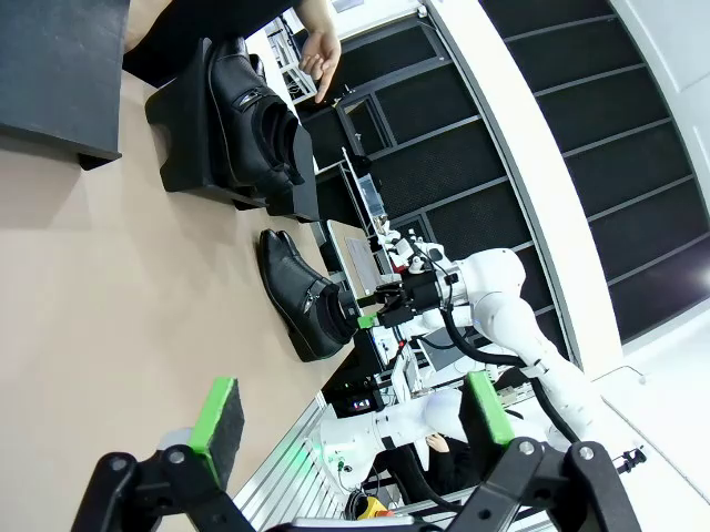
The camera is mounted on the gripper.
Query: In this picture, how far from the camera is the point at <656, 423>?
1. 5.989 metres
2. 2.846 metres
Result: 2
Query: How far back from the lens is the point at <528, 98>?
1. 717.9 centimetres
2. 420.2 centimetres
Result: 2
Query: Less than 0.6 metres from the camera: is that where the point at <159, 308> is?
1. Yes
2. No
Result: 1
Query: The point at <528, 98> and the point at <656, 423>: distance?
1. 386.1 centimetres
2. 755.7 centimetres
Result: 1
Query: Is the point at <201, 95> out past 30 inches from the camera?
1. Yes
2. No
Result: 2
